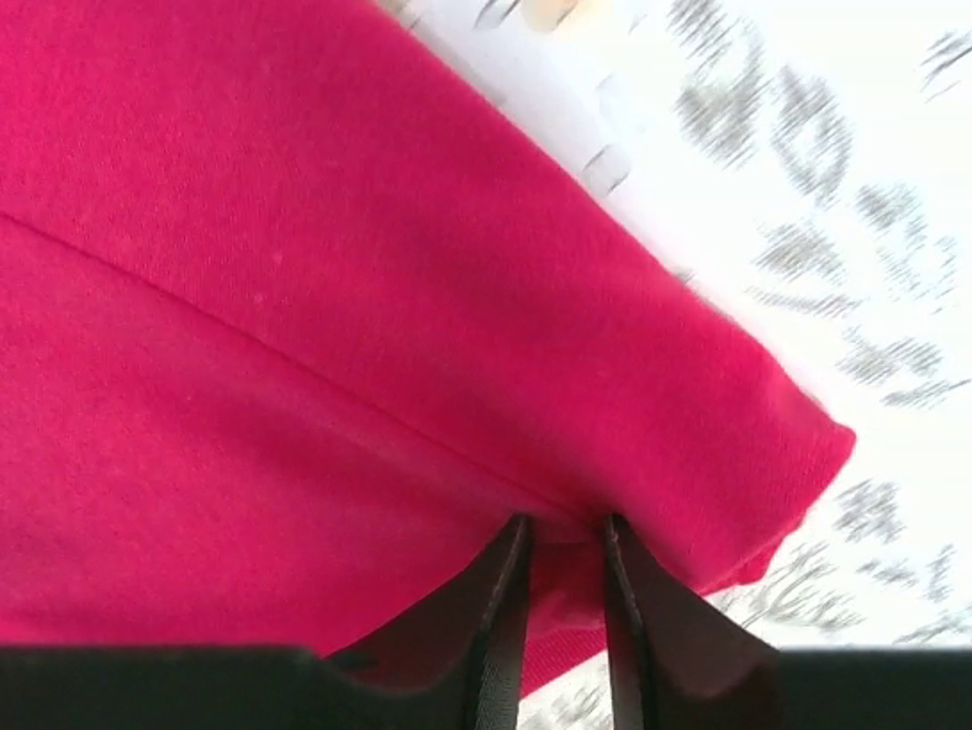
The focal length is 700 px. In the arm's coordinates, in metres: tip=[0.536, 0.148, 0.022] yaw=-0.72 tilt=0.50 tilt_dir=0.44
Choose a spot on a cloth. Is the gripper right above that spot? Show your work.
Cloth: at (323, 331)
Spot straight below the gripper: (563, 523)
Error right in the picture ≈ -0.042 m
Error up in the picture ≈ 0.044 m
Picture right, in the arm's axes = (cos(yaw), sin(yaw)) = (cos(-0.72), sin(-0.72)) = (0.752, -0.659)
Picture up, in the arm's axes = (-sin(yaw), cos(yaw)) = (0.659, 0.752)
Move = error right · picture right + error up · picture up = -0.042 · (0.752, -0.659) + 0.044 · (0.659, 0.752) = (-0.003, 0.061) m
Target = tip + move = (0.536, 0.148) + (-0.003, 0.061) = (0.533, 0.209) m
Distance to move = √((-0.003)² + 0.061²) = 0.061 m
Lined up (within 0.02 m)? 0.061 ≥ 0.02, so no
